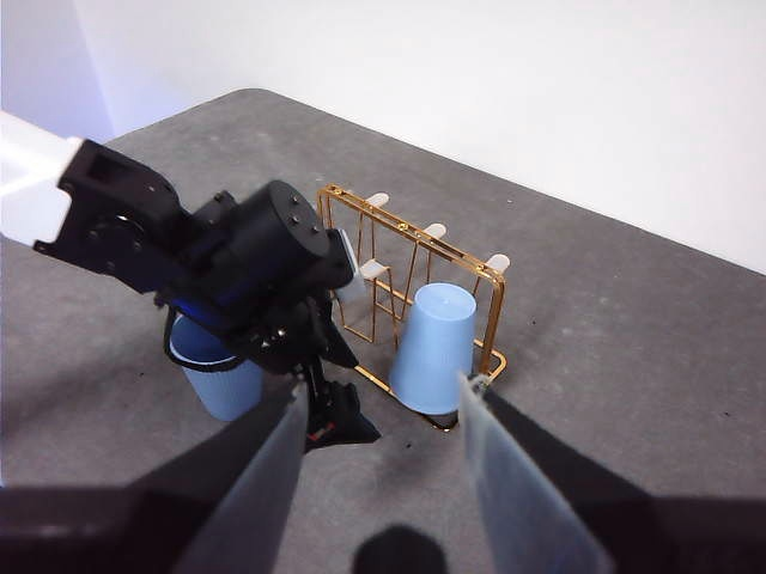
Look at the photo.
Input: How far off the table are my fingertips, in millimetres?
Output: 371
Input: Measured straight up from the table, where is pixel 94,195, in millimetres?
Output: 313
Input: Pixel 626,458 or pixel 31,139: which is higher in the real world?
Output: pixel 31,139
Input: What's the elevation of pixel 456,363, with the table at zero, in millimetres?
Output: 100
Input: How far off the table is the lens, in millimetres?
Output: 481
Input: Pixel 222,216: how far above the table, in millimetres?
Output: 285
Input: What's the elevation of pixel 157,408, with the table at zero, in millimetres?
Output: 0
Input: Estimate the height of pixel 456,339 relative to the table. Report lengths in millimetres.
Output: 128
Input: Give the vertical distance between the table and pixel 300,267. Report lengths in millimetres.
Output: 261
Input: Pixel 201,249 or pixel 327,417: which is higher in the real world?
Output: pixel 201,249
